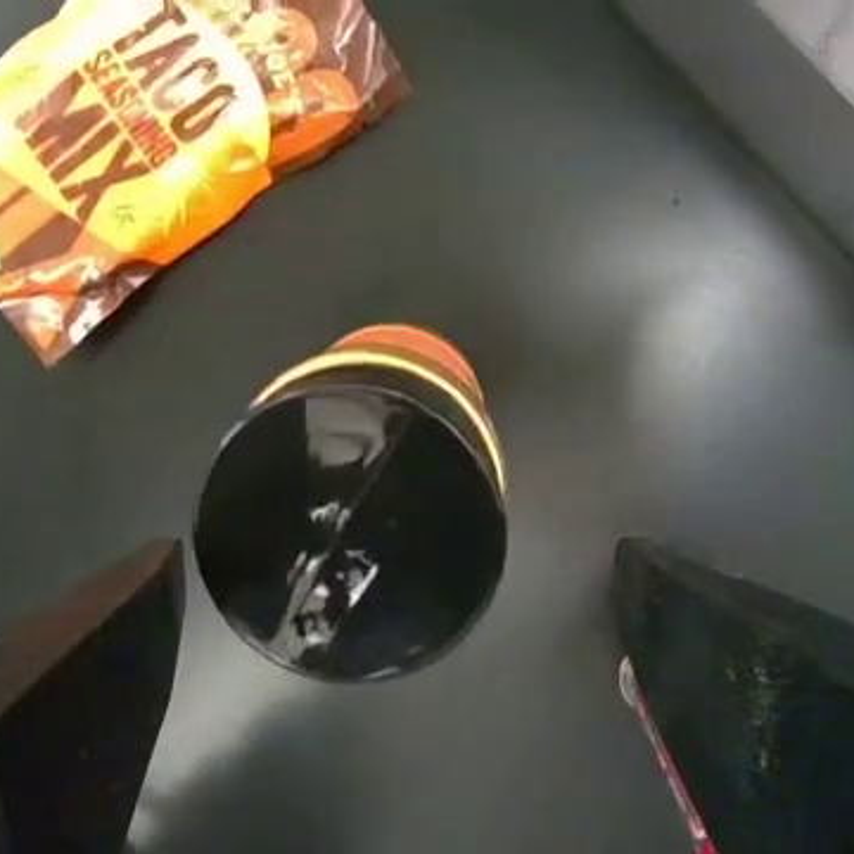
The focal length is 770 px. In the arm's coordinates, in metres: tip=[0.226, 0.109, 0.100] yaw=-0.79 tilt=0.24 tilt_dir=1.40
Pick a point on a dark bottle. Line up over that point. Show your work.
Dark bottle: at (354, 534)
Going straight down, the gripper lands at: (402, 567)
Offset right in the image ≈ -0.005 m
Offset up in the image ≈ 0.008 m
Image right, in the arm's axes = (cos(yaw), sin(yaw)) = (cos(-0.79), sin(-0.79)) = (0.704, -0.710)
Image up, in the arm's axes = (-sin(yaw), cos(yaw)) = (0.710, 0.704)
Move = offset right * image right + offset up * image up = -0.005 * (0.704, -0.710) + 0.008 * (0.710, 0.704) = (0.002, 0.009) m
Goal = tip + move = (0.226, 0.109) + (0.002, 0.009) = (0.228, 0.118) m
Length of the move = sqrt(0.002^2 + 0.009^2) = 0.009 m
Lined up already (within 0.02 m)? 0.009 < 0.02, so yes
